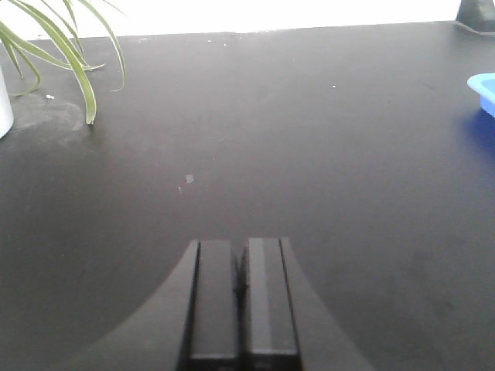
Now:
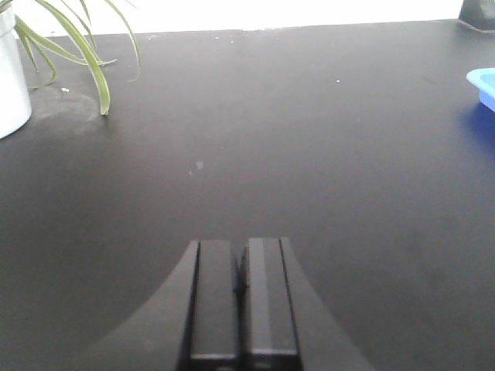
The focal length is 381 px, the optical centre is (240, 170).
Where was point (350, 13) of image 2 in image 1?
[345, 15]
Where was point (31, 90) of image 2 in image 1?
[14, 98]
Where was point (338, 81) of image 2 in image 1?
[334, 86]
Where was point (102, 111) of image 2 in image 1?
[88, 120]
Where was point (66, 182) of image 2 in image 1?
[47, 199]
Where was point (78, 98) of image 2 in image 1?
[63, 106]
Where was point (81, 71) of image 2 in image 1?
[66, 77]
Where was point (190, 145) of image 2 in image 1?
[180, 157]
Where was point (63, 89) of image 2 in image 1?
[47, 96]
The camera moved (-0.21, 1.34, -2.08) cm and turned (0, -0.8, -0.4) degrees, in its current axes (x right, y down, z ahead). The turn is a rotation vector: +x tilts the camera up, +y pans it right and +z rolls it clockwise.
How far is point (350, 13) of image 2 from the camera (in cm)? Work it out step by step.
In image 1: (345, 15)
Lens distortion: small
Corrected for the turn = (345, 15) rotated by (0, 0.8, 0.4) degrees = (352, 15)
Disparity in x = 352 - 350 = 2 px, too small to triangulate
Estimated depth ≈ 79.4 cm
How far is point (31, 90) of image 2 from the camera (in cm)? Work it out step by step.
In image 1: (14, 98)
Lens distortion: small
Corrected for the turn = (14, 98) rotated by (0, 0.8, 0.4) degrees = (22, 97)
Disparity in x = 22 - 31 = -9 px, too small to triangulate
Estimated depth ≈ 57.3 cm
